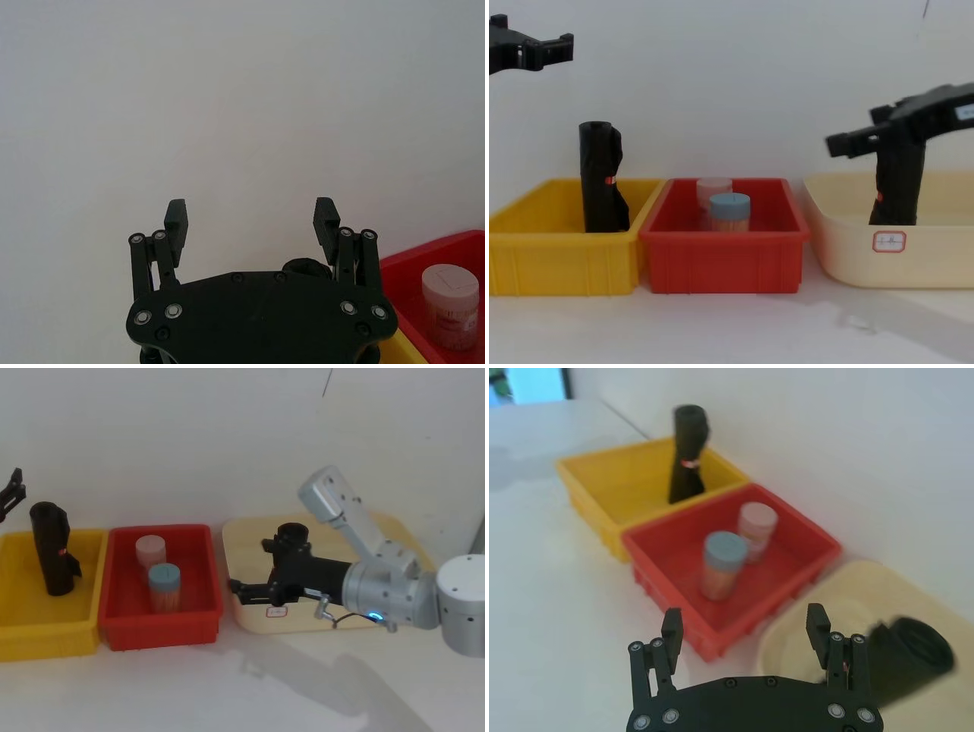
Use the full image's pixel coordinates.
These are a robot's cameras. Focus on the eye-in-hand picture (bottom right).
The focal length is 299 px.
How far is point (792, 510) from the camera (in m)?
0.447
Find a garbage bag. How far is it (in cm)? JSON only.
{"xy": [913, 660], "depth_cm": 20.0}
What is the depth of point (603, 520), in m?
0.359
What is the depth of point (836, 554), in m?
0.401
